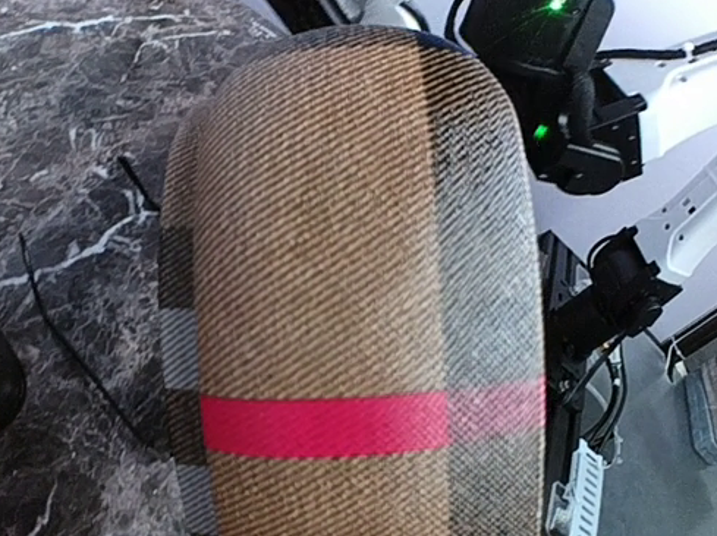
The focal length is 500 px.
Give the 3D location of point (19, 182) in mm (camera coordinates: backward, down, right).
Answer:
(-282, -60, -227)

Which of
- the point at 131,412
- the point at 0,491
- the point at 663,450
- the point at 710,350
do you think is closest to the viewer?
the point at 0,491

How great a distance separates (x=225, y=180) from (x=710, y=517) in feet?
2.453

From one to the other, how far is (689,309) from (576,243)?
21.6 cm

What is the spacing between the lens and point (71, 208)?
29.6cm

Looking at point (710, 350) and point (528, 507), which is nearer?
point (528, 507)

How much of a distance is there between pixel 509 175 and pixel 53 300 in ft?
0.877

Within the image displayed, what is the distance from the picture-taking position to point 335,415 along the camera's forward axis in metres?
0.072

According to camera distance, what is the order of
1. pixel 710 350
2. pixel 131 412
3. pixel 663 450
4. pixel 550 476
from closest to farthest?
pixel 131 412 → pixel 550 476 → pixel 663 450 → pixel 710 350

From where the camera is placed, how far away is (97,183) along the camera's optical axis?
31.9 centimetres

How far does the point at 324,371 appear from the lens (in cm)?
7.3

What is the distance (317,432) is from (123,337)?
235 mm

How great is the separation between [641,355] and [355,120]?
718mm

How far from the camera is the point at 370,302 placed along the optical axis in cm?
7.3

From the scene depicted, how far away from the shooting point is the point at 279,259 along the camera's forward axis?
7.4 centimetres

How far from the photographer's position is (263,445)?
73mm

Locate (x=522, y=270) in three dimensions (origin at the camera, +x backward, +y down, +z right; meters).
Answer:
(-0.081, 0.000, 0.027)

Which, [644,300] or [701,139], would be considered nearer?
[644,300]

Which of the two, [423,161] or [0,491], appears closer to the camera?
[423,161]

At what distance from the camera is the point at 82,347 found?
0.816 ft

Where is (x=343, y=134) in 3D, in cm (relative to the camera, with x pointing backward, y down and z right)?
(-7.5, -2.1, -0.2)

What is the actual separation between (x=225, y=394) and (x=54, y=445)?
0.653 ft

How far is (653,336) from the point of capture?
707mm
